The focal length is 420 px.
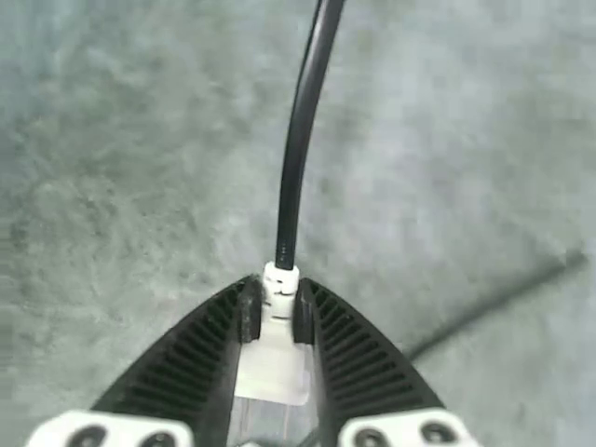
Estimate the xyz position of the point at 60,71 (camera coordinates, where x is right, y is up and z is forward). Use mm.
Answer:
(-66, 41, 112)

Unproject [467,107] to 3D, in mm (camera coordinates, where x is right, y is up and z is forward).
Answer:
(46, 34, 122)

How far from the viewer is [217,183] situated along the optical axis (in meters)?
0.13

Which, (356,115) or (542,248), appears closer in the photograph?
(356,115)

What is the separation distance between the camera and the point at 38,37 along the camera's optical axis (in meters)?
0.11

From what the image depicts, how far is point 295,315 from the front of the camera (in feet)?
0.40

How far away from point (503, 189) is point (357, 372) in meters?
0.08

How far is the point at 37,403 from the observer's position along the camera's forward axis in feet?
0.50

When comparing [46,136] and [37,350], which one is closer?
[46,136]

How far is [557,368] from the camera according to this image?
6.44 inches

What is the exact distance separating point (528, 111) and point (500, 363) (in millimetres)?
94

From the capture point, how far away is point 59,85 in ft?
0.37

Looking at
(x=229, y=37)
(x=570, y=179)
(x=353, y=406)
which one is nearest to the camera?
(x=353, y=406)

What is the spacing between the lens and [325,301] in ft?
0.38

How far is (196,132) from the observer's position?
4.74 inches

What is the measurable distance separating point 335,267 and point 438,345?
51mm

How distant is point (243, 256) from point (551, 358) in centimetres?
12.4
